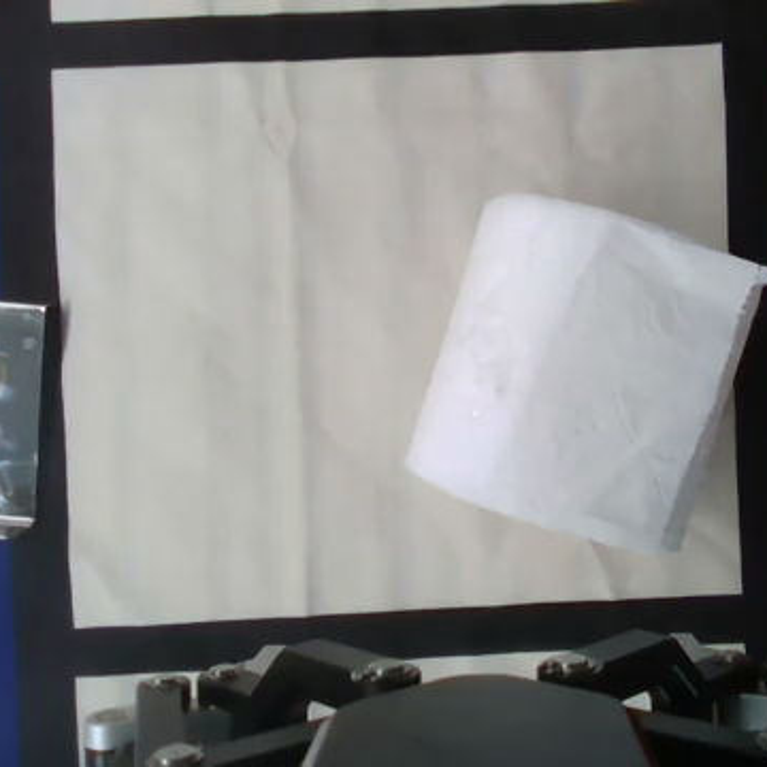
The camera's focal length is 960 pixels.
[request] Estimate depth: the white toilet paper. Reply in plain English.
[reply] The white toilet paper sits about 32.0 centimetres away.
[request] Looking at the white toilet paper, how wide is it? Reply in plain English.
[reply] Maybe 10.0 centimetres.
